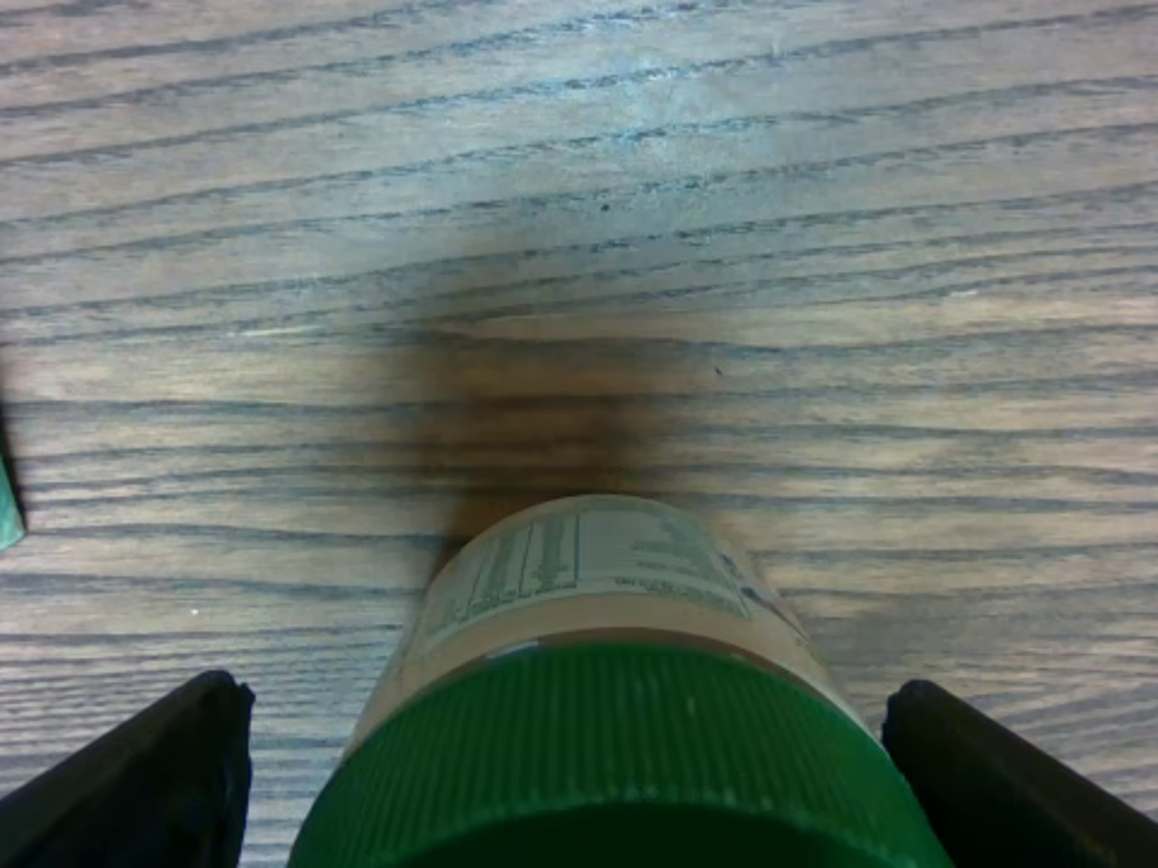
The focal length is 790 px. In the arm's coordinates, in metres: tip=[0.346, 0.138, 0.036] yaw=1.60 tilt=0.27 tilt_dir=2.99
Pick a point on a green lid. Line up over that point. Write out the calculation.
Green lid: at (599, 755)
Spot straight below the gripper: (577, 587)
Error right in the image ~ -0.001 m
Error up in the image ~ 0.014 m (measured in the arm's xy plane; from this camera angle, the point appears below the landing spot)
Image right, in the arm's axes = (cos(yaw), sin(yaw)) = (cos(1.60), sin(1.60)) = (-0.029, 1.000)
Image up, in the arm's axes = (-sin(yaw), cos(yaw)) = (-1.000, -0.029)
Move = error right * image right + error up * image up = -0.001 * (-0.029, 1.000) + 0.014 * (-1.000, -0.029) = (-0.014, -0.001) m
New position = tip + move = (0.346, 0.138) + (-0.014, -0.001) = (0.332, 0.137) m
Distance to move = sqrt((-0.014)**2 + (-0.001)**2) = 0.014 m
Already lined up (within 0.02 m)? 0.014 < 0.02, so yes
